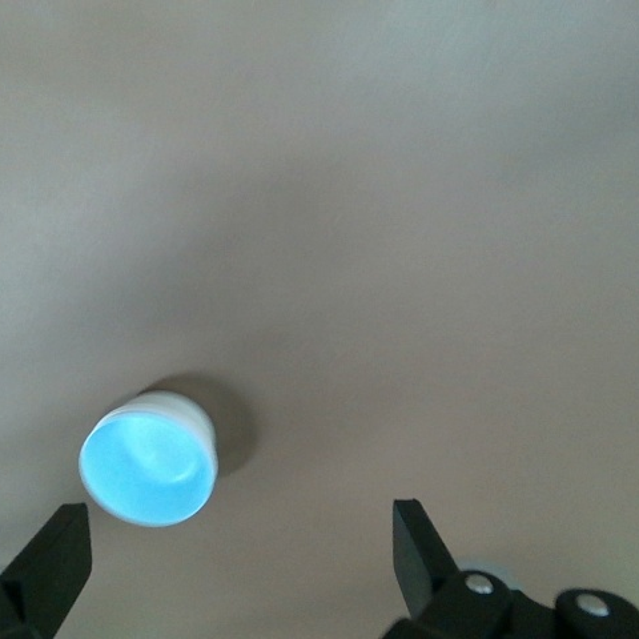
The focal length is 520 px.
Query: Locate a blue bowl and estimate the distance from the camera (inches).
Result: [149, 466], 19.1 inches
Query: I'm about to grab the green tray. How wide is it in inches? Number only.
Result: Green tray not visible.
